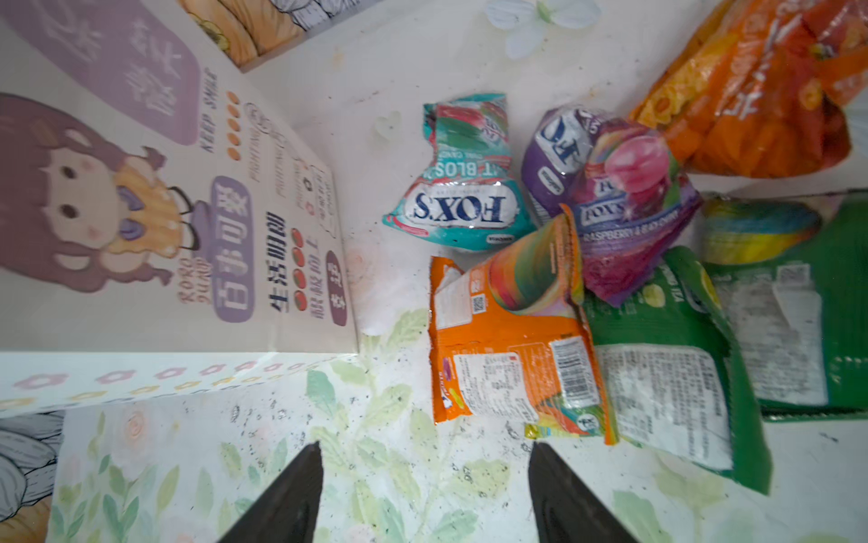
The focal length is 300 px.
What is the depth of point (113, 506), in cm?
40.3
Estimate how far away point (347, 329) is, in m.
0.297
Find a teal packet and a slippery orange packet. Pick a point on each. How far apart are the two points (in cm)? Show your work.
Teal packet: at (459, 208), depth ≈ 24.5 cm
Slippery orange packet: at (513, 360), depth ≈ 19.0 cm
Offset across the image ≈ 10.6 cm
Depth offset = 24.5 - 19.0 = 5.5 cm
Total distance = √(offset across the image² + depth offset²) = √(10.6² + 5.5²) = 11.9 cm
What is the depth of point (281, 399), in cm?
33.6
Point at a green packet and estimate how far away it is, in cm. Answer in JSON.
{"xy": [785, 257], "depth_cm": 17.5}
